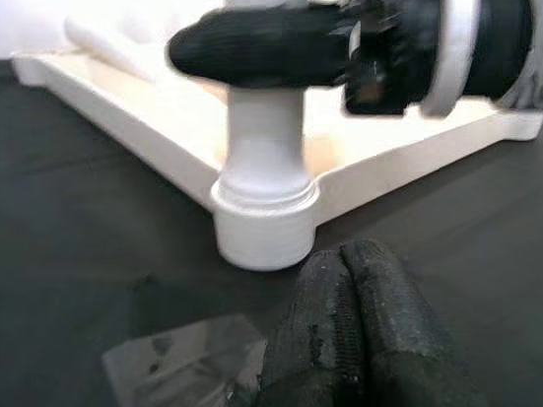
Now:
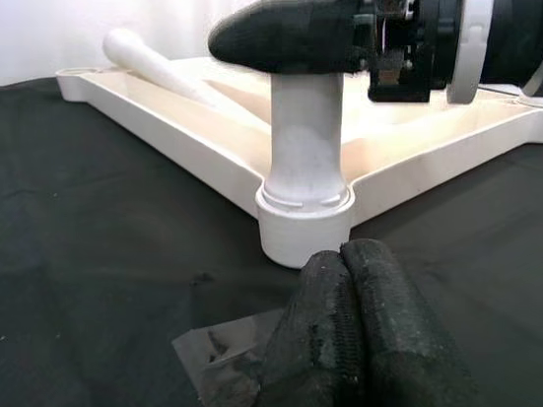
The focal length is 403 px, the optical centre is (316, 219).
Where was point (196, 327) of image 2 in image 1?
[135, 337]
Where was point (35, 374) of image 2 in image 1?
out of view
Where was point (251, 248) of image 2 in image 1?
[203, 246]
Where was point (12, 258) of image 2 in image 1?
out of view
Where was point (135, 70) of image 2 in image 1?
[98, 54]
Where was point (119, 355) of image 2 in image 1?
[39, 370]
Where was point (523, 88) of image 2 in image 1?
moved
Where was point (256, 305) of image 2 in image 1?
[206, 310]
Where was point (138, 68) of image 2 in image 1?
[97, 51]
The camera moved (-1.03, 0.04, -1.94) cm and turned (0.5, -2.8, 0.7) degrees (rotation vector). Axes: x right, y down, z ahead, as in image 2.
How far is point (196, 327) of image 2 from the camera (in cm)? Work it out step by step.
Same point in image 1: (135, 337)
Lens distortion: small
With the camera's turn undone = (135, 337) rotated by (-0.5, 2.8, -0.7) degrees = (159, 340)
Parallax in x = 159 - 196 = -37 px
Pixels from centre = 159 - 316 = -157 px
Depth = (focal length * move right - pixels from centre * move ahead) / parallax = (403 * (-1.03) - (-157) * (-1.94)) / (-37) = (-415.09 - 304.58) / (-37) = -719.67 / (-37) = 19.5 cm
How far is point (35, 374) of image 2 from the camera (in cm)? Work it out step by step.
Same point in image 1: out of view, so can't triangulate
Depth ~ 16.6 cm
